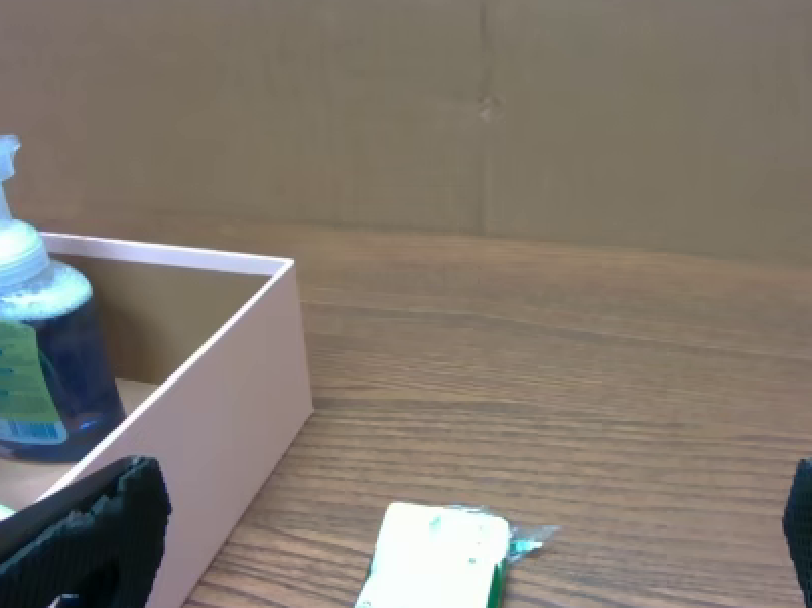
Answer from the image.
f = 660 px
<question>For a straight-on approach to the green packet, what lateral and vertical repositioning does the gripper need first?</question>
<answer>left 0.9 cm; down 16.0 cm</answer>
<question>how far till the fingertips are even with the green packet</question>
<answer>approx. 13.2 cm</answer>
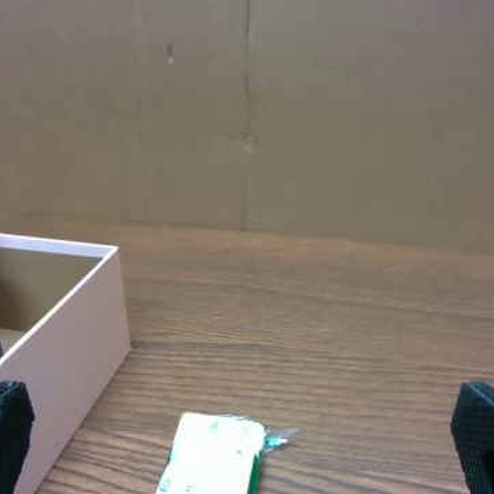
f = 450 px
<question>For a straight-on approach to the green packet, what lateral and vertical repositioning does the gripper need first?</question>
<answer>left 0.9 cm; down 16.0 cm</answer>
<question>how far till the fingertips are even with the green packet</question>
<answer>approx. 13.2 cm</answer>
